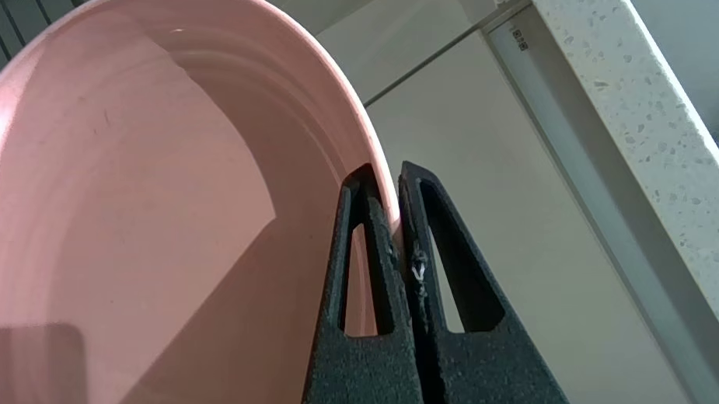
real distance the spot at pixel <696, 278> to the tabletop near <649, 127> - 7 centimeters.
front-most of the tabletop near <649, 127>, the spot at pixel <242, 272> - The spot at pixel <242, 272>.
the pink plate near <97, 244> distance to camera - 21 centimeters.
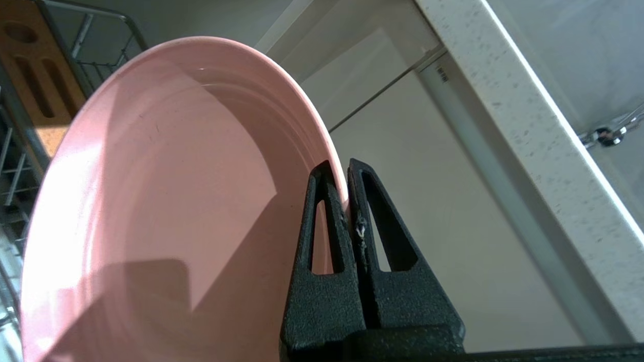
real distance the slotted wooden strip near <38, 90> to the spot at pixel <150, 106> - 17 centimeters.
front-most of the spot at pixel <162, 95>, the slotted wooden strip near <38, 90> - The spot at pixel <162, 95>.
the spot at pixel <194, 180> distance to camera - 20 centimeters.
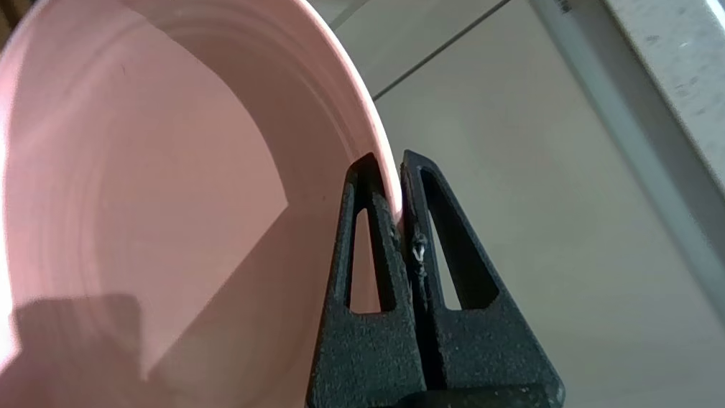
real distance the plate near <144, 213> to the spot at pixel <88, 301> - 5 centimeters.
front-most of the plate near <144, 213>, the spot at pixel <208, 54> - The spot at pixel <208, 54>.
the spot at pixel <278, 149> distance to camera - 17 centimeters.
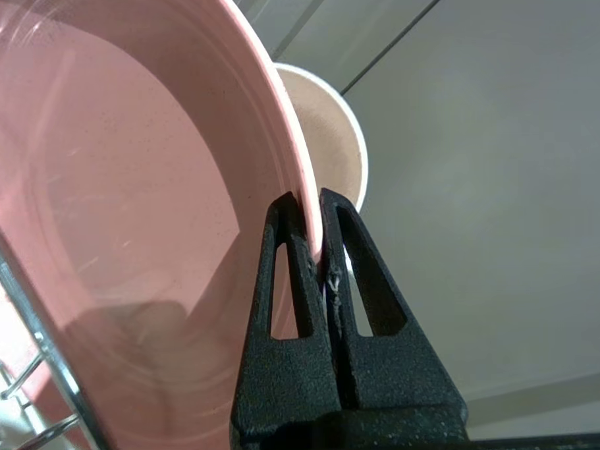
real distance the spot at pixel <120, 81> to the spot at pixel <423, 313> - 29 centimeters.
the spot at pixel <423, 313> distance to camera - 36 centimeters.
